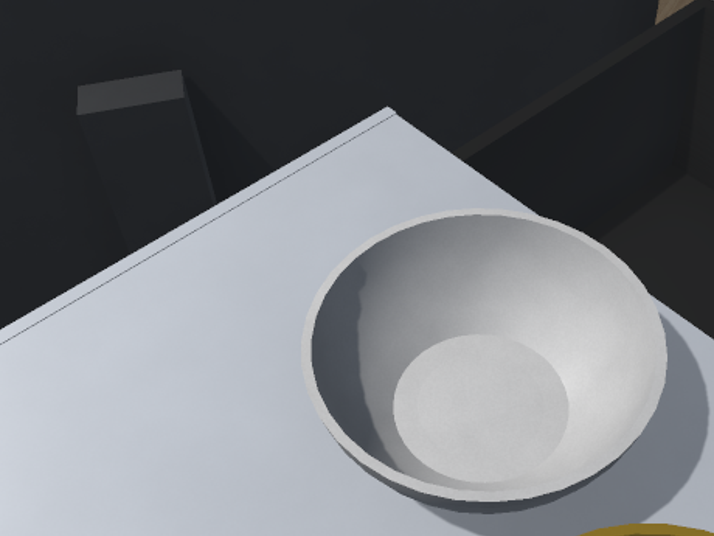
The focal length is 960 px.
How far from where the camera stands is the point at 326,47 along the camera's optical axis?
0.530 meters

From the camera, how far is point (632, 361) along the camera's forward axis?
29.1 cm

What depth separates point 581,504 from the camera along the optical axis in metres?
0.288

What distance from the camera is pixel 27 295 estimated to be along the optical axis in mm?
630

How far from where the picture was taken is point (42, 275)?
61.9cm

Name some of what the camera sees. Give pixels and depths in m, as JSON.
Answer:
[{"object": "bowl", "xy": [483, 359], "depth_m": 0.322}, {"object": "monitor", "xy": [174, 10], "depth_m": 0.498}]

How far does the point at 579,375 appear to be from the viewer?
1.014 ft

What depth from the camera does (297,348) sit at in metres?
0.337

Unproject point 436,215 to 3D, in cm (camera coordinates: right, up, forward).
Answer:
(2.7, 1.8, 31.8)

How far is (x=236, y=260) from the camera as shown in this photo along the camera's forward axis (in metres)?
0.368

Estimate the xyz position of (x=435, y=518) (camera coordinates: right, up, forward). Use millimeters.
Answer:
(24, -76, 290)
